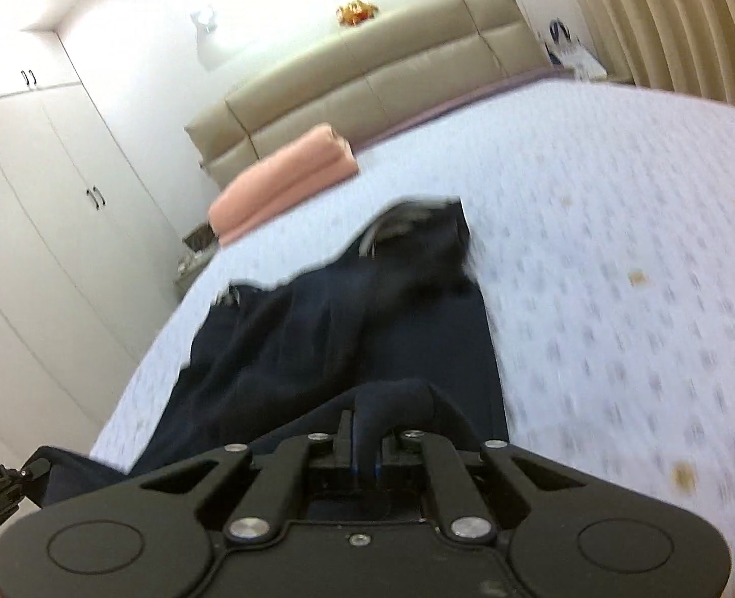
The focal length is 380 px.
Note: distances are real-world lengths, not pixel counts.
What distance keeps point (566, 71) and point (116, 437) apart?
2293 millimetres

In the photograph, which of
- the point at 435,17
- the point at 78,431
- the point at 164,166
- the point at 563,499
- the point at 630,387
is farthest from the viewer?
the point at 164,166

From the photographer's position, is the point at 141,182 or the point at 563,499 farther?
the point at 141,182

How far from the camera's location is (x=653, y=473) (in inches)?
7.21

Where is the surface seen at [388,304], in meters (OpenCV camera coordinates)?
(0.025, 0.007, 0.459)

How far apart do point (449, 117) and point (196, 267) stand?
1.524 meters

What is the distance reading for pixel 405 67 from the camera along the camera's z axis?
1.626 m

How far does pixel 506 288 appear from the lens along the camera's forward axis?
42.6 centimetres

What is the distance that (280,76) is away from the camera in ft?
5.436

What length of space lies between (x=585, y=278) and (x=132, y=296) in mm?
1961

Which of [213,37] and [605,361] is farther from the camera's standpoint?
[213,37]

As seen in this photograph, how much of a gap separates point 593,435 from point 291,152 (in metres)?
1.380

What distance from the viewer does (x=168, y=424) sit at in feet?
1.598

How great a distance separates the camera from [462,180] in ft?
2.582

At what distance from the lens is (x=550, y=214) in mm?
511

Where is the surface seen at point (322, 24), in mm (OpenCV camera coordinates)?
(-239, -1520, 1671)

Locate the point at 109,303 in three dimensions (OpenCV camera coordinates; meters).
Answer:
(-1.238, 0.002, 1.510)

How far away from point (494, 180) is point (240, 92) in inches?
63.04

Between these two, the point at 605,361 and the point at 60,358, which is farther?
the point at 60,358

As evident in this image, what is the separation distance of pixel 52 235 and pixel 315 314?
1.617m

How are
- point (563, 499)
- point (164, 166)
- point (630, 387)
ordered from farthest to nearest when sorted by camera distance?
1. point (164, 166)
2. point (630, 387)
3. point (563, 499)

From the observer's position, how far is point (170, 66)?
5.642 ft

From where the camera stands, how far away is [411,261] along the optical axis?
513mm
